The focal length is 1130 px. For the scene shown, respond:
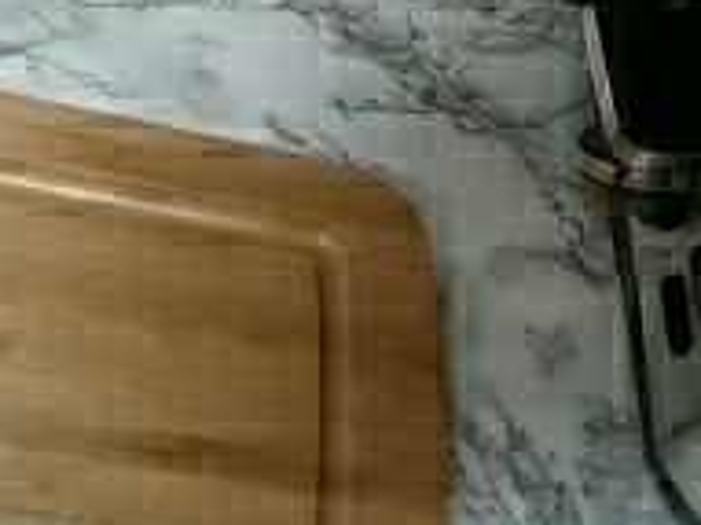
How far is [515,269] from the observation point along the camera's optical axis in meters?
0.270

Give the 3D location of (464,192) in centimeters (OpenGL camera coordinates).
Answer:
(2.8, 1.7, -27.6)

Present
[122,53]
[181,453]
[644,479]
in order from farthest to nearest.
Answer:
1. [122,53]
2. [644,479]
3. [181,453]

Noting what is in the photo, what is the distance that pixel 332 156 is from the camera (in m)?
0.275

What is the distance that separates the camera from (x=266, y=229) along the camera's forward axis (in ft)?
0.804

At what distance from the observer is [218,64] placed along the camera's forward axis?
0.919ft

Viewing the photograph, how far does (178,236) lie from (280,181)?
0.083 ft

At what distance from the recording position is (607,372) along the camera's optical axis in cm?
26.4

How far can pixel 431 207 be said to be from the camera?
0.898ft

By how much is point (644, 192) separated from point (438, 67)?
8.9cm

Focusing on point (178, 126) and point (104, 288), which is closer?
point (104, 288)

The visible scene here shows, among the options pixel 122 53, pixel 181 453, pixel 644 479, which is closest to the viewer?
pixel 181 453

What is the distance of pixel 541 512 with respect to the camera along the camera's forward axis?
0.815 feet

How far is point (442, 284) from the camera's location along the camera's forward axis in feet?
0.873

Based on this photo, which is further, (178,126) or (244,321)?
(178,126)

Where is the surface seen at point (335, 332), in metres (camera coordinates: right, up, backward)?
(-0.003, -0.015, -0.240)

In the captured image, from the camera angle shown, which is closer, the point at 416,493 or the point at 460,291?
the point at 416,493

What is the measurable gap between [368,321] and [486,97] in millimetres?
79

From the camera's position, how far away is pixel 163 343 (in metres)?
0.232

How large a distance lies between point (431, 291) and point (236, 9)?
0.307ft

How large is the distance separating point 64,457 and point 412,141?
112mm

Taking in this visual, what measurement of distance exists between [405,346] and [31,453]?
0.247ft

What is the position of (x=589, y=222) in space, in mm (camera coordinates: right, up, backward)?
(60, 10, -279)
